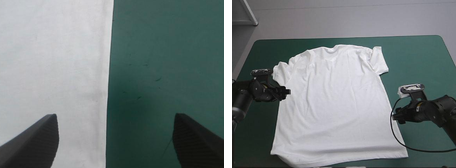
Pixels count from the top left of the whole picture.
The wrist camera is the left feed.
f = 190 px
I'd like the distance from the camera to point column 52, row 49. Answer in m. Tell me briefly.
The z-distance from the camera to point column 52, row 49 is 0.239 meters.
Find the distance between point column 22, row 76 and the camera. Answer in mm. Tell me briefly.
The camera is separated from point column 22, row 76 by 240 millimeters.
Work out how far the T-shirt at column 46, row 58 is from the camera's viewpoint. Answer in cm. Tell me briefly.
The camera sees the T-shirt at column 46, row 58 at a depth of 23.9 centimeters.
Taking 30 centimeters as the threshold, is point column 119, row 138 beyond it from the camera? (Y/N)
N
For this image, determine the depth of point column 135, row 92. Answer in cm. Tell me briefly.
From the lens, point column 135, row 92 is about 23.9 centimeters away.
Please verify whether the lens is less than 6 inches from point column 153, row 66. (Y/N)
N
